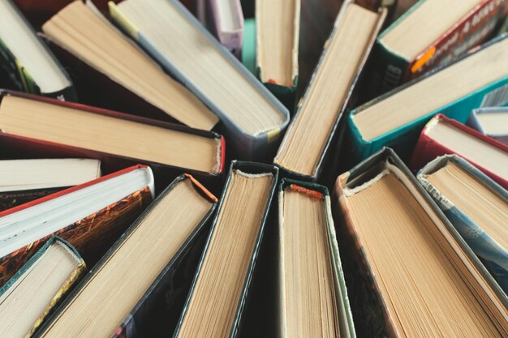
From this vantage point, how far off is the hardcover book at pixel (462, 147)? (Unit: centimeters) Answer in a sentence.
From the lens, the hardcover book at pixel (462, 147) is about 54.5 cm away.
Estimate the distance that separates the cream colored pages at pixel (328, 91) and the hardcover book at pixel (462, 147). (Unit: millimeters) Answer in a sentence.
As the crow flies, the cream colored pages at pixel (328, 91) to the hardcover book at pixel (462, 147) is 110 mm.
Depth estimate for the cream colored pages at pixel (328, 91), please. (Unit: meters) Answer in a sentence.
The depth of the cream colored pages at pixel (328, 91) is 0.580 m.
